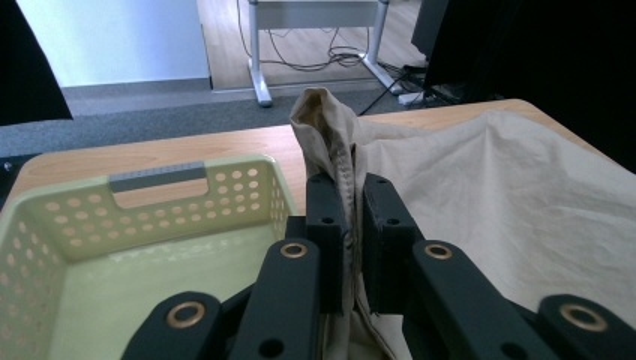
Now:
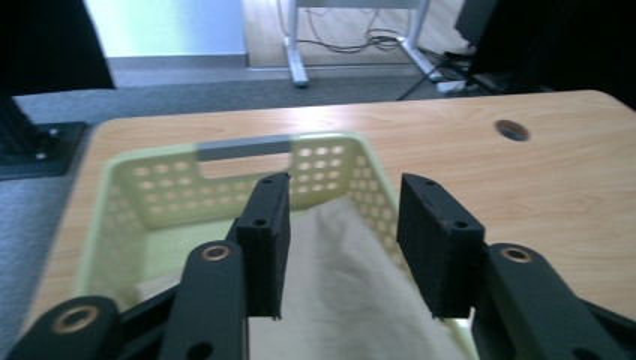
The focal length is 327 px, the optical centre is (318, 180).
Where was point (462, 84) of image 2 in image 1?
[421, 96]
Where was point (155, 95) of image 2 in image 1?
[117, 122]
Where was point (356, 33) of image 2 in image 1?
[318, 52]
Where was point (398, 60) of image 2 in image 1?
[360, 76]
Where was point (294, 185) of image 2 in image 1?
[217, 208]
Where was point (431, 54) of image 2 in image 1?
[391, 68]
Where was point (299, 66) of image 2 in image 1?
[263, 86]
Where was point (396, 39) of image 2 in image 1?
[358, 56]
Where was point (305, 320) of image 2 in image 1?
hidden
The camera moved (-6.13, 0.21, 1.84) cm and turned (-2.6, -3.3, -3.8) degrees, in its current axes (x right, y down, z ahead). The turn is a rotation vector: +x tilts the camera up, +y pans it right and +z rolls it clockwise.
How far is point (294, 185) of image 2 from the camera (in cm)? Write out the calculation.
Match in image 1: (217, 208)
Lens distortion: small
Without the rotation = (217, 208) rotated by (2.6, 3.3, 3.8) degrees = (236, 187)
Disparity in x = 236 - 294 = -58 px
Pixels from centre = 236 - 318 = -82 px
Depth = (focal length · move right - pixels from centre · move ahead) / disparity = (327 · (-6.13) - (-82) · 1.84) / (-58) = (-2004.51 - (-150.88)) / (-58) = -1853.63 / (-58) = 32.0 cm
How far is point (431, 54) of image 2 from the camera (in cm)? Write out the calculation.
Match in image 1: (391, 68)
Lens distortion: small
Without the rotation = (391, 68) rotated by (2.6, 3.3, 3.8) degrees = (420, 55)
Disparity in x = 420 - 431 = -11 px
Pixels from centre = 420 - 318 = 102 px
Depth = (focal length · move right - pixels from centre · move ahead) / disparity = (327 · (-6.13) - 102 · 1.84) / (-11) = (-2004.51 - 187.68) / (-11) = -2192.19 / (-11) = 199.3 cm
